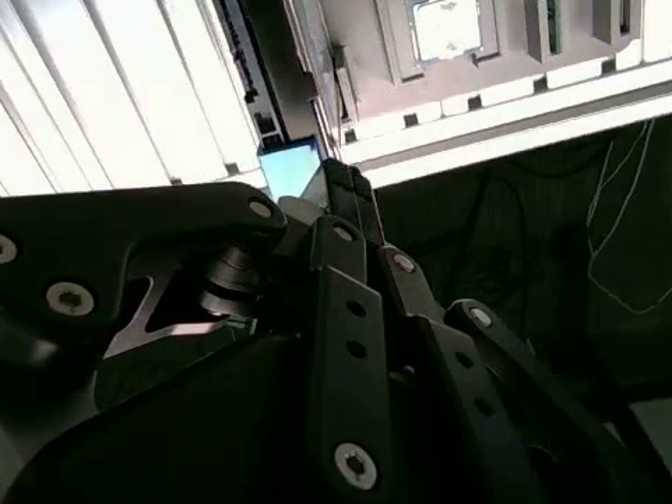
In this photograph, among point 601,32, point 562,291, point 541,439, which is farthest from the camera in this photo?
point 562,291

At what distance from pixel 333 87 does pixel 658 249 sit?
4.914 ft

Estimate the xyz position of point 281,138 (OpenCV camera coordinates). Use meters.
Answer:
(-0.019, -0.039, 0.188)

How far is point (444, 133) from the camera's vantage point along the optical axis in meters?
0.356

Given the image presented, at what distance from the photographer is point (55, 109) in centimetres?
33.5

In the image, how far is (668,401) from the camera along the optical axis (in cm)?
187.6

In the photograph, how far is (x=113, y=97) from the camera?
0.333 m

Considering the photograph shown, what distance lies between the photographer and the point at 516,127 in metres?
0.356

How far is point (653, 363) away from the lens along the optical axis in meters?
1.728

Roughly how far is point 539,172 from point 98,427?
4.509ft

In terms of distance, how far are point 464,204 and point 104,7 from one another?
114.2cm

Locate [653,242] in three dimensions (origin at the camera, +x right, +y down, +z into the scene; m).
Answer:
(0.818, -0.026, 1.466)

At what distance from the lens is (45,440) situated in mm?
63

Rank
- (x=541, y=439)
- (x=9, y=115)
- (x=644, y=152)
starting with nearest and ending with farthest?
1. (x=541, y=439)
2. (x=9, y=115)
3. (x=644, y=152)

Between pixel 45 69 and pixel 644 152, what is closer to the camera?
pixel 45 69

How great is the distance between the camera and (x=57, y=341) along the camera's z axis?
65 millimetres

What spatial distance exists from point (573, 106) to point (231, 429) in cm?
34.4

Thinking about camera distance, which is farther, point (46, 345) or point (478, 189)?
point (478, 189)

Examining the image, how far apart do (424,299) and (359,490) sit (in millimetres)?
64

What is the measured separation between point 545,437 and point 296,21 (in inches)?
5.35

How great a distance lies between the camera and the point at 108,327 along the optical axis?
70mm

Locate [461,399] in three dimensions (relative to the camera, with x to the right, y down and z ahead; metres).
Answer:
(0.019, 0.022, 0.086)

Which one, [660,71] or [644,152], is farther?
[644,152]
